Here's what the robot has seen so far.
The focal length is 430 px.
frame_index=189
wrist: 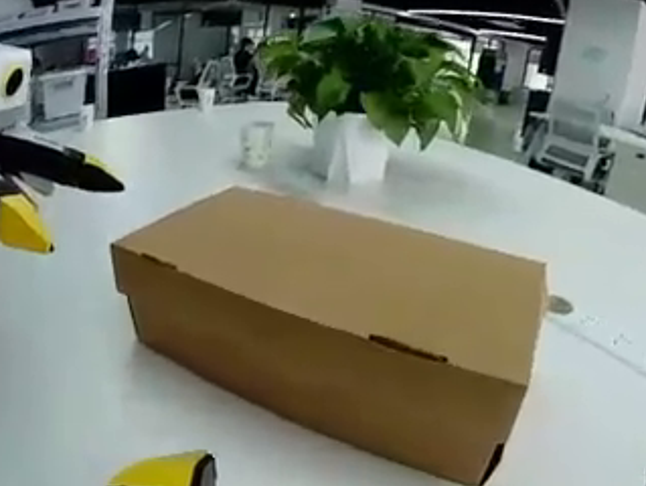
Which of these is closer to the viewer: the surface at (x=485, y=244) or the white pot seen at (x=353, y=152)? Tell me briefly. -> The surface at (x=485, y=244) is nearer the lens.
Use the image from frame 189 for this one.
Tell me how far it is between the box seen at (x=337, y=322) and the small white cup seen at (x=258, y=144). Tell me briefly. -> 652 mm or so.
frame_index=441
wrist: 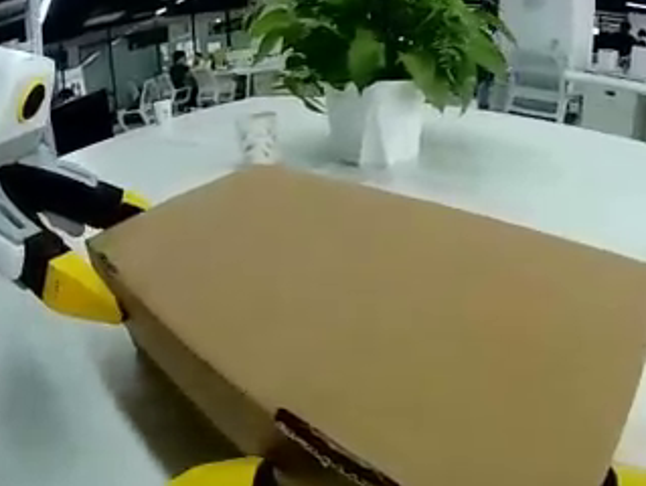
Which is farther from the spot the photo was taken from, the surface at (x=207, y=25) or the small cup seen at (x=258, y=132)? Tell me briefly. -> The surface at (x=207, y=25).
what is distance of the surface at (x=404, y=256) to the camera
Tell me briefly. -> It's roughly 163 mm from the lens.
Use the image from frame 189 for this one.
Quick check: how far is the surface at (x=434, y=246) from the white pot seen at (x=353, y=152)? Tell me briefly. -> Estimated: 448 mm.
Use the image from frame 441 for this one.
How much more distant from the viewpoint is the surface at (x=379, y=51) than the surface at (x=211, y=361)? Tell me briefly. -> 337 mm, approximately.
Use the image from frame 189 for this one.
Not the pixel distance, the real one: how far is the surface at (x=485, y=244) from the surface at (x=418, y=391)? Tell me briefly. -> I get 387 mm.
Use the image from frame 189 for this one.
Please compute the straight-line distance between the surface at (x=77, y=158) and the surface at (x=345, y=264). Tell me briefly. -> That's roughly 258 mm.
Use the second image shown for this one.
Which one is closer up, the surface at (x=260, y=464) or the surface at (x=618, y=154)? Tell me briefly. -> That's the surface at (x=260, y=464).
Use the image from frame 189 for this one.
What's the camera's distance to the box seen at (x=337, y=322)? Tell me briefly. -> The box seen at (x=337, y=322) sits about 220 mm away.
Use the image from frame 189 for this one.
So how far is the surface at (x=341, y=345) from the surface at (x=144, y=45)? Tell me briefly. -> The distance is about 7249 mm.
